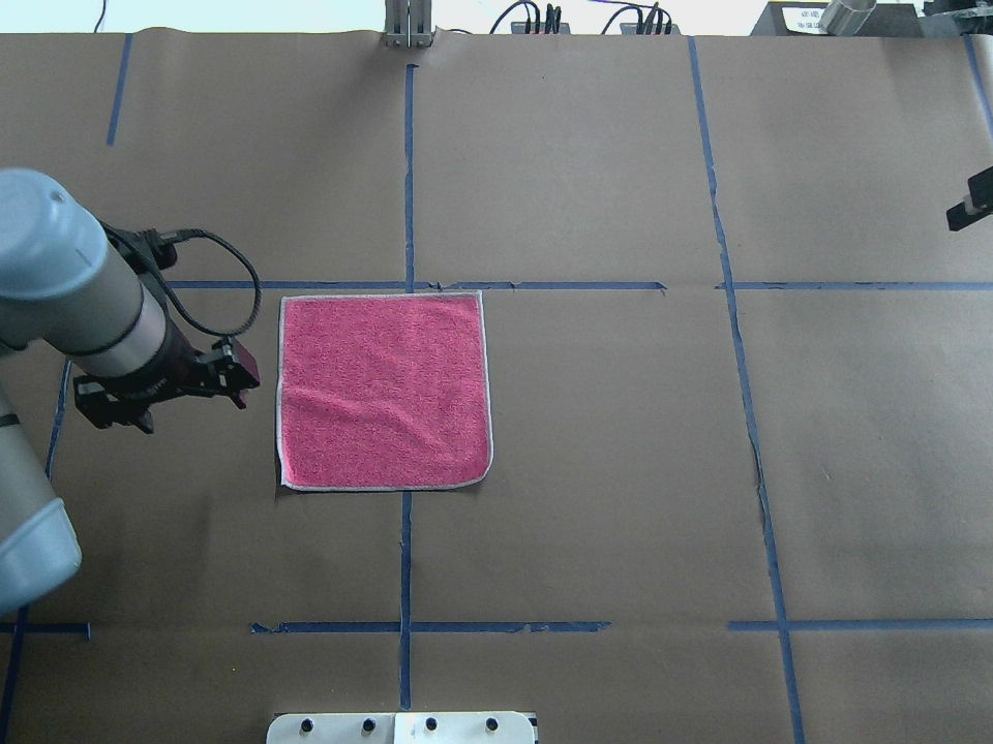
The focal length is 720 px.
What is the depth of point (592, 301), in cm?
89.2
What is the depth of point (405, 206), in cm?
93.7
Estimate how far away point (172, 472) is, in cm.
81.3
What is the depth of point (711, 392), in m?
0.852
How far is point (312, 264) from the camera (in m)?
0.906
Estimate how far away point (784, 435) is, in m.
0.829
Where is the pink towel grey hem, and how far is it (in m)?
(377, 392), 0.844 m
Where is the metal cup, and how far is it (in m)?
(840, 18), 1.074 m
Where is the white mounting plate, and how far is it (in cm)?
(465, 727), 71.0 cm
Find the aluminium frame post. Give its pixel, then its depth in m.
(408, 24), 0.992 m
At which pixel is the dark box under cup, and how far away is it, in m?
(828, 18), 1.084 m
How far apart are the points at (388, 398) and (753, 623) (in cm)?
46.0
